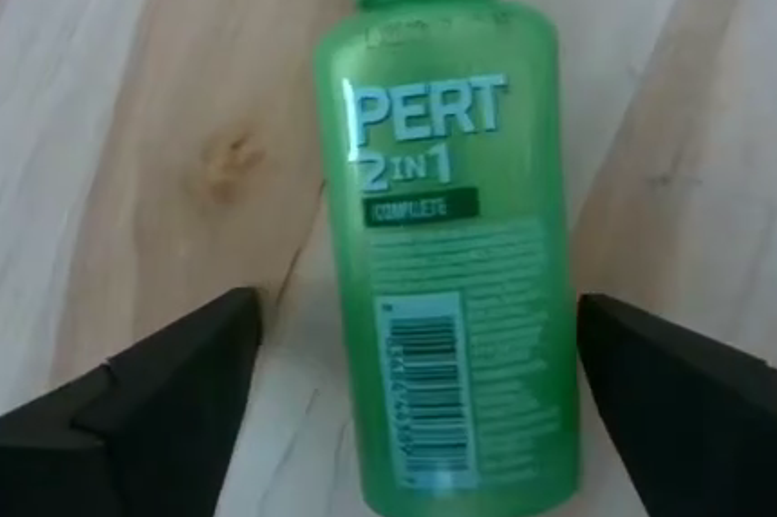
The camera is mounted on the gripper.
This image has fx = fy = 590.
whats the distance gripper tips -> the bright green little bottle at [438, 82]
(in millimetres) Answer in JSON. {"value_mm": 50}
